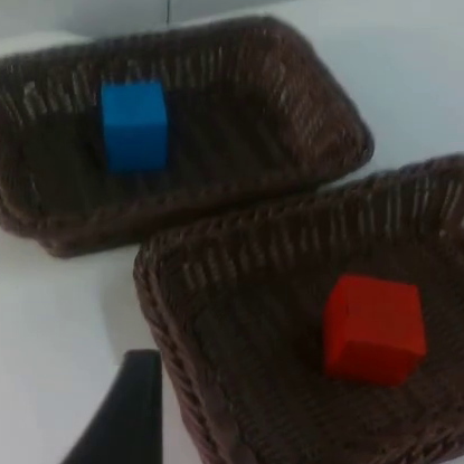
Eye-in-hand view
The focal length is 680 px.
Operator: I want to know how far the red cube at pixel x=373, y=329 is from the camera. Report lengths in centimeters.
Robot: 42.5 centimeters
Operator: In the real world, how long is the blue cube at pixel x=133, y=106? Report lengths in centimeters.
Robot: 7.0 centimeters
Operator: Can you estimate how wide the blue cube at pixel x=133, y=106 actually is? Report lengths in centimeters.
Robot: 4.9 centimeters
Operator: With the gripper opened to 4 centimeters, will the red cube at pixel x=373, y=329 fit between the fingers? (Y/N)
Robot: N
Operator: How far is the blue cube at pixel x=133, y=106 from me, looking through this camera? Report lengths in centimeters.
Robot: 53.6 centimeters
